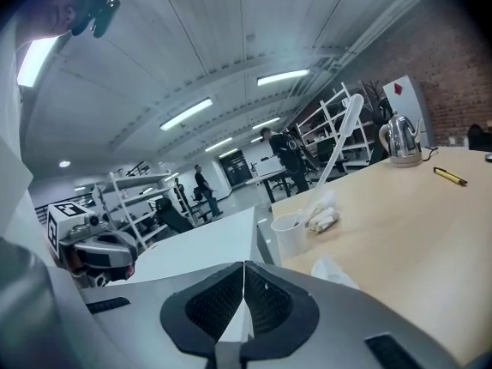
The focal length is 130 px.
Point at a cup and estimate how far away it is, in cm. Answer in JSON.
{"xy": [287, 230], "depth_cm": 23.1}
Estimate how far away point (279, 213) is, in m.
0.50
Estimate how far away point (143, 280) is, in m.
0.37
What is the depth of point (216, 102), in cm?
283.3
